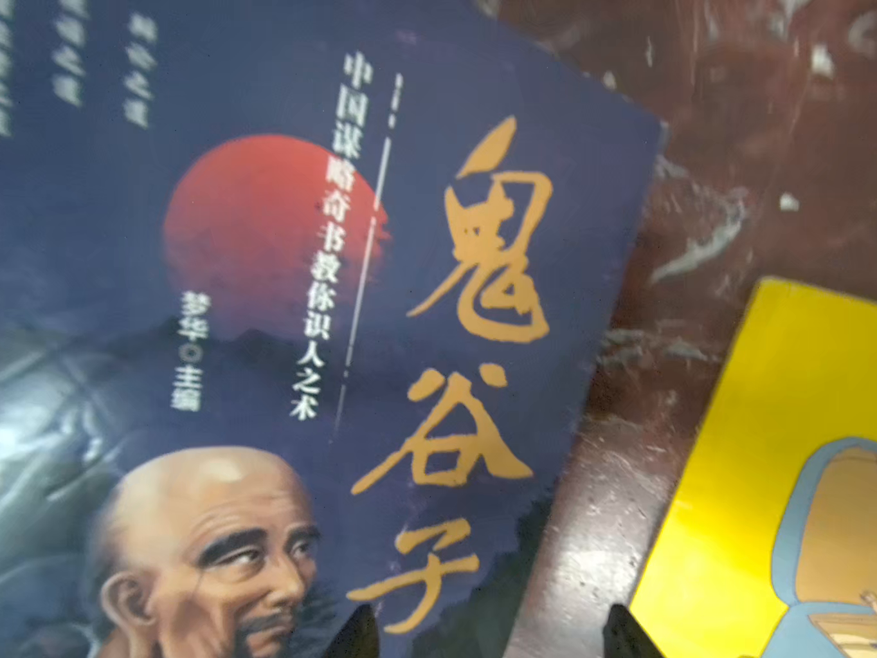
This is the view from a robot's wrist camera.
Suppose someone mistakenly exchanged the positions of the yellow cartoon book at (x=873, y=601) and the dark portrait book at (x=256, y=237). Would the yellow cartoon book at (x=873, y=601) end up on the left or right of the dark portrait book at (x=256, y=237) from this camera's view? left
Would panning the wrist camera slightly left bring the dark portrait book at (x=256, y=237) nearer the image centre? yes
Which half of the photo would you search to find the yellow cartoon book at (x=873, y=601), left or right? right
